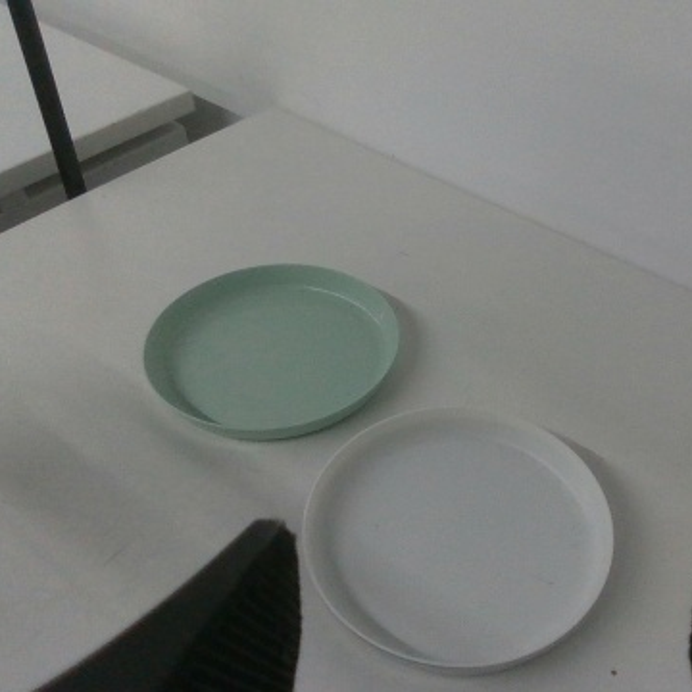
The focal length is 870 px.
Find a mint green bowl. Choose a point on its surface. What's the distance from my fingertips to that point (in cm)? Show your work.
Where the fingertips would meet: at (498, 584), depth ≈ 11.9 cm
Mint green bowl: at (271, 345), depth ≈ 66.4 cm
Forward = object depth - fingertip depth = 66.4 - 11.9 = 54.5 cm
Right of the fingertips ≈ -13.9 cm
Down from the fingertips ≈ -3.6 cm
Total distance = sqrt(forward^2 + right^2 + down^2) = sqrt(54.5^2 + (-13.9)^2 + (-3.6)^2) = 56.4 cm
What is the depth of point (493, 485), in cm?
57.0
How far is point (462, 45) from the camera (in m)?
0.745
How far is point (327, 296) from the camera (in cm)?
70.4
